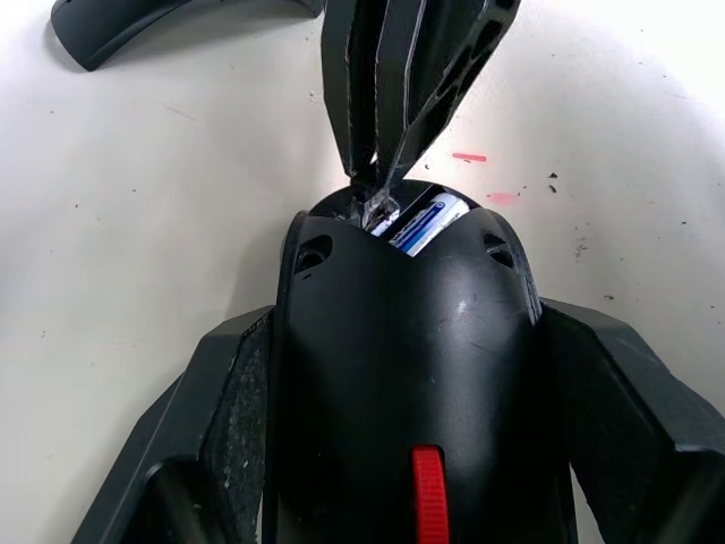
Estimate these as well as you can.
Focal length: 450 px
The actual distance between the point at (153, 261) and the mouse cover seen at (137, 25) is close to 10.2 cm.
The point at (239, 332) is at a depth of 7.5 cm.
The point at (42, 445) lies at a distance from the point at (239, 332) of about 6.3 cm.
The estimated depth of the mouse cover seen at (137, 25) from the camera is 16.6 cm.
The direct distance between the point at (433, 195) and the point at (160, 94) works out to 12.1 cm.
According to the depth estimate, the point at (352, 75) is 8.7 cm from the camera.
